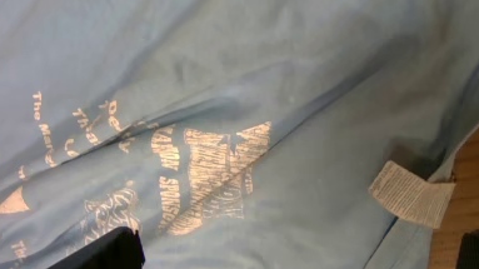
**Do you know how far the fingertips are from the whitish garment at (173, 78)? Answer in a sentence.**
It's 16.8 centimeters.

